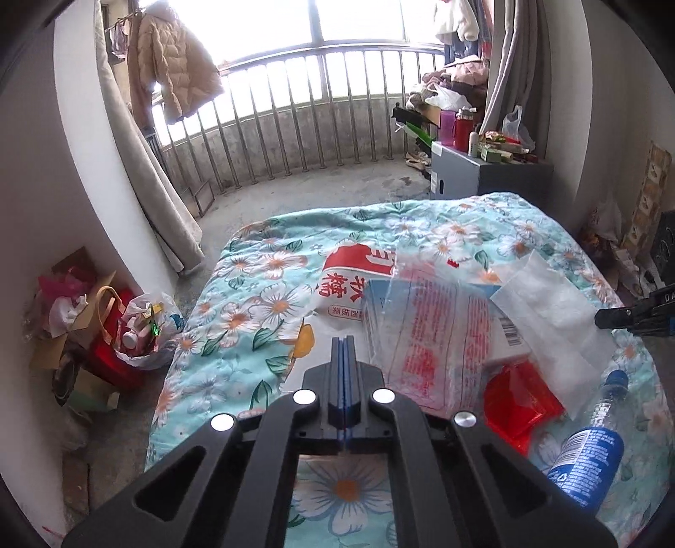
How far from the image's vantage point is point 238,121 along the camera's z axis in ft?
5.302

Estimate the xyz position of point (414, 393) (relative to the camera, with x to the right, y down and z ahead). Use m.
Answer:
(0.044, 0.063, 0.135)

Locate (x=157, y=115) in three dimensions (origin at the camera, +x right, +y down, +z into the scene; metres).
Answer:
(-1.396, -1.309, 1.317)

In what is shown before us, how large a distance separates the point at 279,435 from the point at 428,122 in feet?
5.607

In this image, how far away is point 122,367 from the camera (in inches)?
25.80

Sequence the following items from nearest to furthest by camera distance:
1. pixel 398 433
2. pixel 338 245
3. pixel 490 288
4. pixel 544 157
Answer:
pixel 398 433
pixel 490 288
pixel 338 245
pixel 544 157

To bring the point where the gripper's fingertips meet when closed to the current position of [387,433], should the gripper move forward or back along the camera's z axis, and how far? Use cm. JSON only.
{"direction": "back", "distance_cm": 6.4}

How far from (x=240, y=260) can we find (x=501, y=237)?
37.6cm

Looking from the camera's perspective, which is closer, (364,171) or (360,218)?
(360,218)

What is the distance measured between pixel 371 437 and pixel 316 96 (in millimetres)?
2141

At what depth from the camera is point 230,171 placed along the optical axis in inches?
74.40

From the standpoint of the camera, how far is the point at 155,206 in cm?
93.2

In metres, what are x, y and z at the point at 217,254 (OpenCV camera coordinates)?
(-0.646, -0.159, 1.289)

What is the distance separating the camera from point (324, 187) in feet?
5.584

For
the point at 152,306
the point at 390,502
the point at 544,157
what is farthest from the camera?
the point at 544,157

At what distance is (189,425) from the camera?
175mm

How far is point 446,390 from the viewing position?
0.452 ft

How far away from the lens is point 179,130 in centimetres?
152.9

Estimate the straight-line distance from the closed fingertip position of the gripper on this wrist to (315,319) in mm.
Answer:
63

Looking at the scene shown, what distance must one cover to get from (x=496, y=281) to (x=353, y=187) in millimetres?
1546

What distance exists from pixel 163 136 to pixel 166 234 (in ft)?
4.149

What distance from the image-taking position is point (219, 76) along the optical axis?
3.799 feet

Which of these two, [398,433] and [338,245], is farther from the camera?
[338,245]

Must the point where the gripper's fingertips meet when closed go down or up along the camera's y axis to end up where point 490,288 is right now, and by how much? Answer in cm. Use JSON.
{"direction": "up", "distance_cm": 3.2}

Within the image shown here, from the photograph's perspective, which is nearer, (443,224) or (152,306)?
(443,224)

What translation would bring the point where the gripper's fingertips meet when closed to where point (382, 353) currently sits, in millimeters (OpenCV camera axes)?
(27, 7, 20)

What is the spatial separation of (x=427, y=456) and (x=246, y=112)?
7.139 feet
